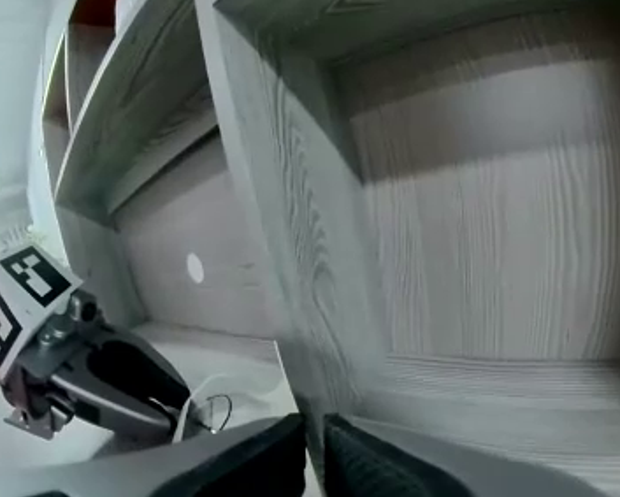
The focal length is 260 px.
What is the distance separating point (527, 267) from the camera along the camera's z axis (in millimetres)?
172

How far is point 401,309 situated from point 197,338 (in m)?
0.360

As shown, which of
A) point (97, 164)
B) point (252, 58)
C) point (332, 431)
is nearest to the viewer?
point (332, 431)

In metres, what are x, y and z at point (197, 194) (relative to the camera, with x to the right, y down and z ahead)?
(-0.163, -0.082, 0.373)

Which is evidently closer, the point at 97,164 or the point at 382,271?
the point at 382,271

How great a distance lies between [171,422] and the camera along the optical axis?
0.167m

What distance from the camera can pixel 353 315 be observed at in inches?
7.74

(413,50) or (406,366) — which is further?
(406,366)

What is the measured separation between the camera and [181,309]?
19.06 inches

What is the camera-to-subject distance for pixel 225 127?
0.397ft

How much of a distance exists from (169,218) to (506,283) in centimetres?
47.7

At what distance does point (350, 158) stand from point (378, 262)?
94mm

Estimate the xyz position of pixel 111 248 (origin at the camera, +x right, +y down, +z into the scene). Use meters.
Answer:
(-0.469, -0.012, 0.548)

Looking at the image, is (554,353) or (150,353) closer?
(554,353)

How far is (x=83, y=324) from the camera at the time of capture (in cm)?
18.3

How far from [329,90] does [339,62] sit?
0.120 feet

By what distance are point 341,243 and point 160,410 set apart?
19.5 cm

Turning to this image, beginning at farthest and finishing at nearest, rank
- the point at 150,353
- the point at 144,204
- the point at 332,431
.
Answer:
the point at 144,204 → the point at 150,353 → the point at 332,431

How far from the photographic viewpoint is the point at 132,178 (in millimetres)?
454

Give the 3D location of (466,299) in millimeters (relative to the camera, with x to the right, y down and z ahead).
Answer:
(133, 40, 202)

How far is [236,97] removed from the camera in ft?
0.389

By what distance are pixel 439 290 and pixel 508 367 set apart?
90 millimetres

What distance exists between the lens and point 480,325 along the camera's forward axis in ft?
0.649
